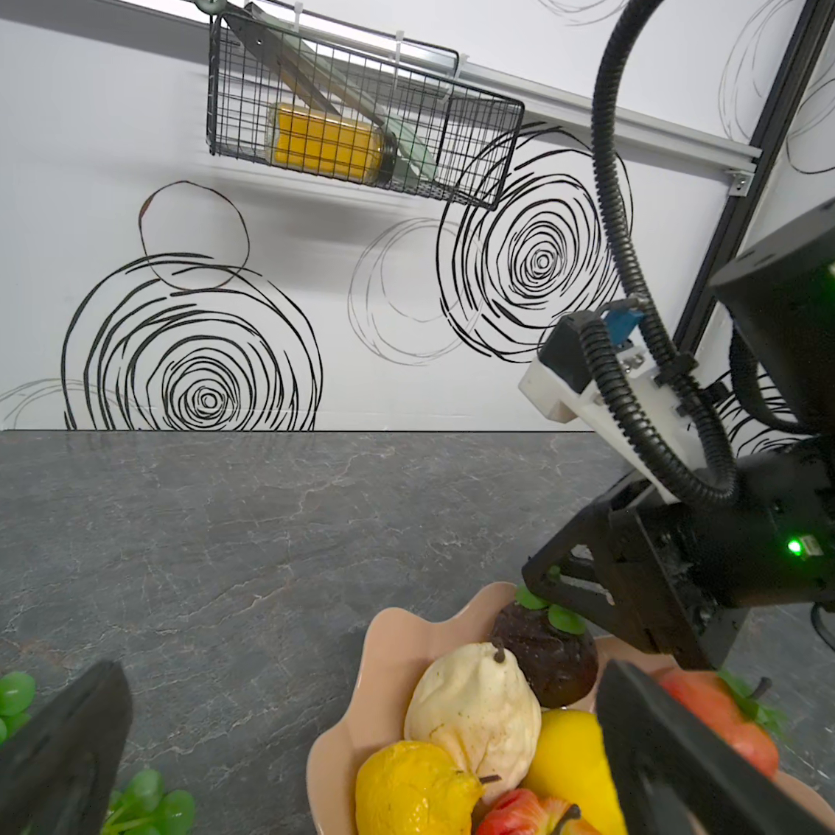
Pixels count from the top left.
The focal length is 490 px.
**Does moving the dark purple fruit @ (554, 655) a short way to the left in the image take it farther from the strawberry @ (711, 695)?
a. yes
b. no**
a

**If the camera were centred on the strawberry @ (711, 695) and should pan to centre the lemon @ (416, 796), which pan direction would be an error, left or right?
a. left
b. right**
b

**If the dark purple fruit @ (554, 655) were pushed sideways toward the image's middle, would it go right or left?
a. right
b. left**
b

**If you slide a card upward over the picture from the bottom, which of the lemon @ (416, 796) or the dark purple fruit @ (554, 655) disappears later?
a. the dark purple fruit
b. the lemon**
a

